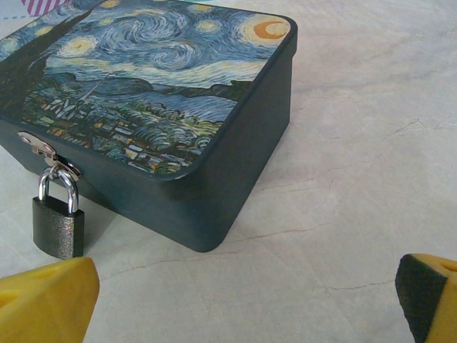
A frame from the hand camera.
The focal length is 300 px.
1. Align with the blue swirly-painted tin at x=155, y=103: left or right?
Left for the blue swirly-painted tin at x=155, y=103.
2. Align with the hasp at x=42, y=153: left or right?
Left for the hasp at x=42, y=153.
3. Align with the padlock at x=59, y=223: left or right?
Left for the padlock at x=59, y=223.
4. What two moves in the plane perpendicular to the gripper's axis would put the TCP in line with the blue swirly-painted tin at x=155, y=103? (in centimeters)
Go 4.1 centimeters left and 3.5 centimeters up.
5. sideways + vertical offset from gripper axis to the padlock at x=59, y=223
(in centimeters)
You'd move 9.9 centimeters left and 2.9 centimeters down.
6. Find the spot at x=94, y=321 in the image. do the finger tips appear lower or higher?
The finger tips are higher in the image.
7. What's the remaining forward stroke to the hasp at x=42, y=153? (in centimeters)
6.7 centimeters or so.
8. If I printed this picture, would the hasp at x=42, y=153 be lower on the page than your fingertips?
No.
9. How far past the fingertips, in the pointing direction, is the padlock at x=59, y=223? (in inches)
2.4 inches forward.
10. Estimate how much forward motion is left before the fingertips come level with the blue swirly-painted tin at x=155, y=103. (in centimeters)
The blue swirly-painted tin at x=155, y=103 is 6.6 centimeters ahead.
